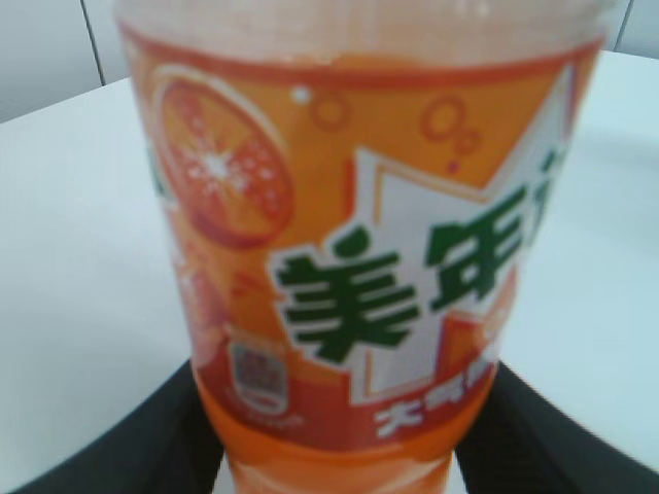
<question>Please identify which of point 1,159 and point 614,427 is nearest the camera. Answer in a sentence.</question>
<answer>Point 1,159 and point 614,427 differ in depth, and the closer of them is point 614,427.</answer>
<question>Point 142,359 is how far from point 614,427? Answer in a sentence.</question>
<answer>The distance of point 614,427 from point 142,359 is about 18.8 cm.</answer>
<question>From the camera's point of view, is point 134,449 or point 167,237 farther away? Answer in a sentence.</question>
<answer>For point 167,237 versus point 134,449, the deeper object is point 167,237.</answer>
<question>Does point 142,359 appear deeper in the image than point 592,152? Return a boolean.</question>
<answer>false</answer>
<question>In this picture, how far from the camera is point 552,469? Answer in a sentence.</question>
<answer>Point 552,469 has a depth from the camera of 7.1 cm.</answer>
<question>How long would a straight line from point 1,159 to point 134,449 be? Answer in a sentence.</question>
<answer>The distance separating point 1,159 and point 134,449 is roughly 35.3 cm.</answer>
